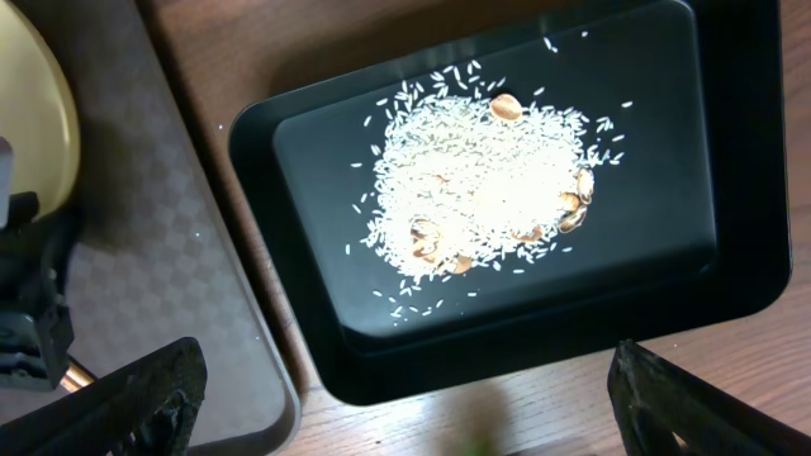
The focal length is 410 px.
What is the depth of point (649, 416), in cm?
8.1
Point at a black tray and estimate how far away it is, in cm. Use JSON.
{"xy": [634, 152], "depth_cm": 24.1}
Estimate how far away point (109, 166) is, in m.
0.251
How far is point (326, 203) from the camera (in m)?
0.254
